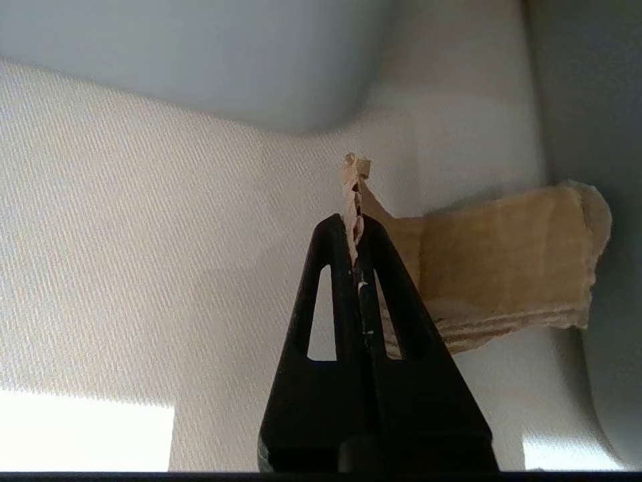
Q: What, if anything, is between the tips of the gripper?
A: The gripper tips are holding the torn edge of a piece of brown cardboard.
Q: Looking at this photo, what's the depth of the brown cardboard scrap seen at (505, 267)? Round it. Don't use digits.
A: fourteen centimetres
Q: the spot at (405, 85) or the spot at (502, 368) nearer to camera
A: the spot at (502, 368)
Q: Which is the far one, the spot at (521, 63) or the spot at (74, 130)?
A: the spot at (521, 63)
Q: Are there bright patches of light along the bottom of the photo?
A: Yes, there are bright patches in the bottom left and bottom right corners.
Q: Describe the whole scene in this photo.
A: A black gripper with two tapered fingers reaches up from the bottom edge and pinches a torn piece of brown cardboard. Beneath it is a pale, finely textured surface with bright patches of light near the bottom corners. Smooth grey shapes border the view at the top left and along the right side.
